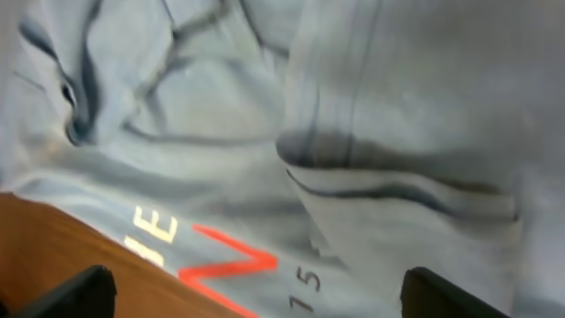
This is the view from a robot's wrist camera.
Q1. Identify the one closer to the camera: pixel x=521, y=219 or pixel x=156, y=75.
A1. pixel x=521, y=219

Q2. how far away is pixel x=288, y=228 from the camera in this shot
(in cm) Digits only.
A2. 18.5

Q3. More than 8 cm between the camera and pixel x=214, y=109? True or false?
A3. true

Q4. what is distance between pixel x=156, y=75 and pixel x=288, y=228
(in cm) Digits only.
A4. 10.6

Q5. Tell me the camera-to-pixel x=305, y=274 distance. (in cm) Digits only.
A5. 18.7

